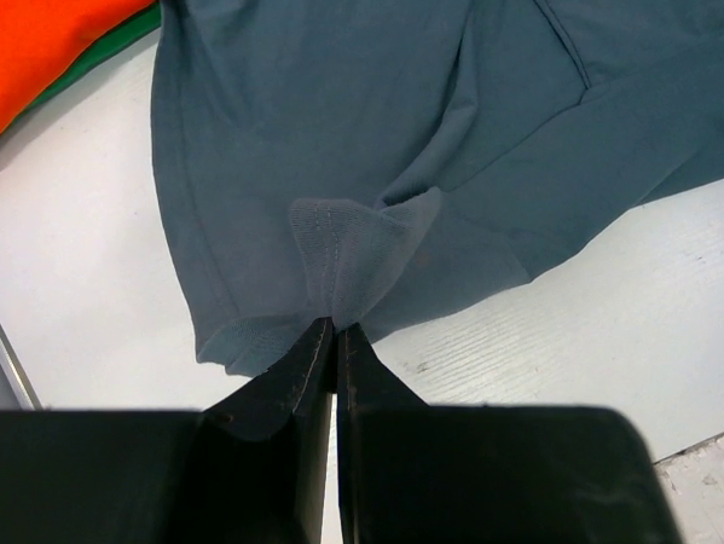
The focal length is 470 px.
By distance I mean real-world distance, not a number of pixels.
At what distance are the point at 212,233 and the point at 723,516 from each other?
0.425 metres

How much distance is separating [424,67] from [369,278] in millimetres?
247

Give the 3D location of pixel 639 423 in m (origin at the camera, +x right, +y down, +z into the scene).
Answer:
(0.201, 0.110, 0.340)

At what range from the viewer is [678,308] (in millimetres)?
335

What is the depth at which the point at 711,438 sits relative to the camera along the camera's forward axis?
33.8 centimetres

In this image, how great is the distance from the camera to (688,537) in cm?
33.9

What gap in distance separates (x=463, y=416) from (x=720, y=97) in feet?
1.317

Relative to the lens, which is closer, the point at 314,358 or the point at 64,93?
the point at 314,358

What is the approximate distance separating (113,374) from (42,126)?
0.659ft

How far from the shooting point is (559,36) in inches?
13.16

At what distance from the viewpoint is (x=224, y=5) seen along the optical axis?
340 mm

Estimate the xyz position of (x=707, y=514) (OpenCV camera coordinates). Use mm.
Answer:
(249, 175, 339)

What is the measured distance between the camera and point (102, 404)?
367mm

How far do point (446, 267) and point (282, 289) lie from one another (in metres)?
0.122

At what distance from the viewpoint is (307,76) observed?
0.346 metres

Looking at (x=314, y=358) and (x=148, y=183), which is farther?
(x=148, y=183)

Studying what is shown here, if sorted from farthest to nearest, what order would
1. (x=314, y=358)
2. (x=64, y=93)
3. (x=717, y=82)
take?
(x=64, y=93) → (x=717, y=82) → (x=314, y=358)

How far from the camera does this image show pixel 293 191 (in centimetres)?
35.0

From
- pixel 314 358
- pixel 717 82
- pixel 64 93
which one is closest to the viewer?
pixel 314 358

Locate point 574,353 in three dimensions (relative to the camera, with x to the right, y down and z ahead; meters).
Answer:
(0.154, 0.059, 0.342)

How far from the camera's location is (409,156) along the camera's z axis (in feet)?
1.128

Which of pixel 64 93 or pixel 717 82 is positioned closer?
pixel 717 82

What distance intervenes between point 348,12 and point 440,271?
199mm
